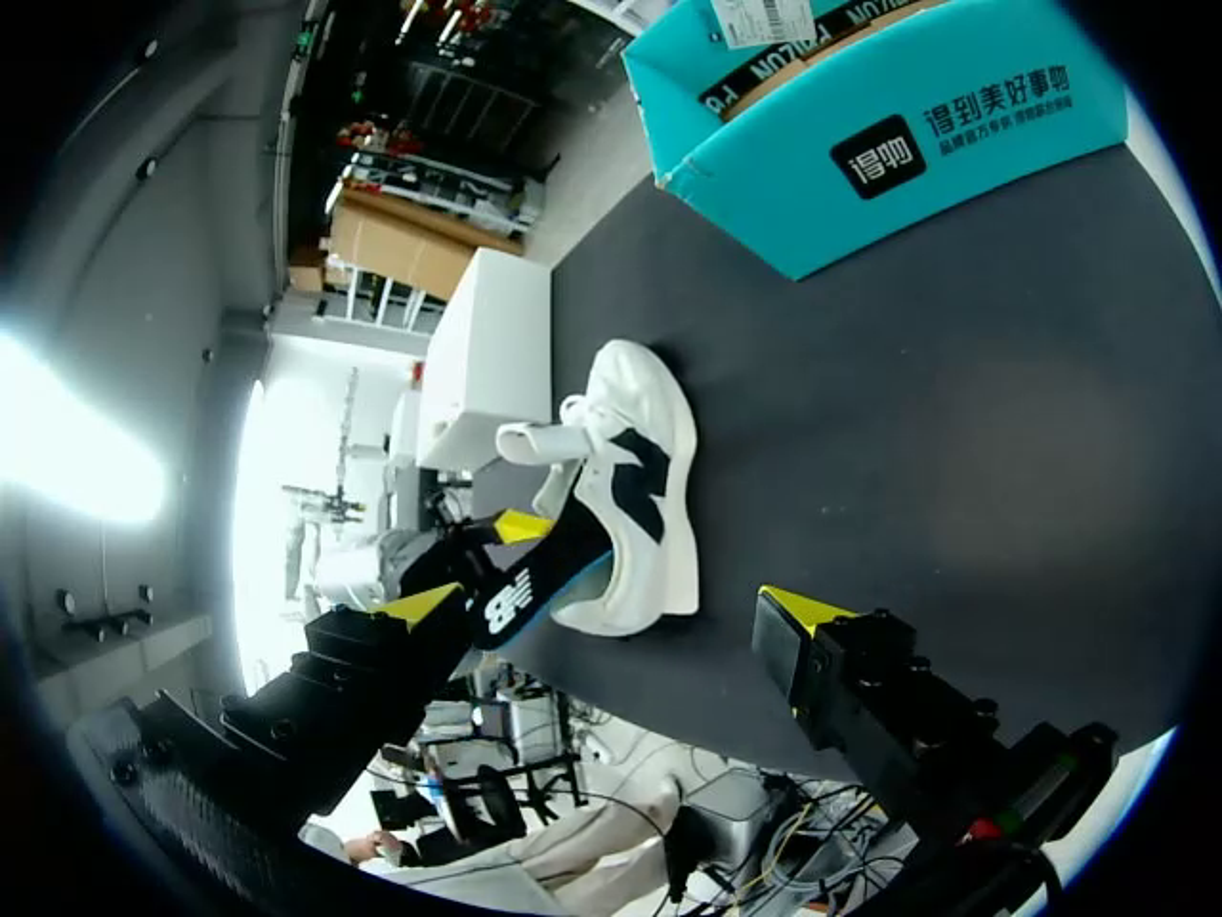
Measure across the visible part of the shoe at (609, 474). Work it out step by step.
Physical span ≈ 20.9 cm
Opposite edges: (584, 396), (656, 618)
Span in the image = √((656 − 584)² + (618 − 396)²) = 233 px
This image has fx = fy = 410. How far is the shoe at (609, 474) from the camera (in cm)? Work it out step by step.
Distance = focal length × physical span ÷ span in the image = 410 × 20.9 ÷ 233 = 36.8 cm
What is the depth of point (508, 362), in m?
0.58
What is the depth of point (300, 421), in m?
3.70
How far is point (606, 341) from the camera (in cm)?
51.4
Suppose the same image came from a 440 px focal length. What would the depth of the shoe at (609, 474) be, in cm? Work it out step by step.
Distance = focal length × physical span ÷ span in the image = 440 × 20.9 ÷ 233 = 39.5 cm
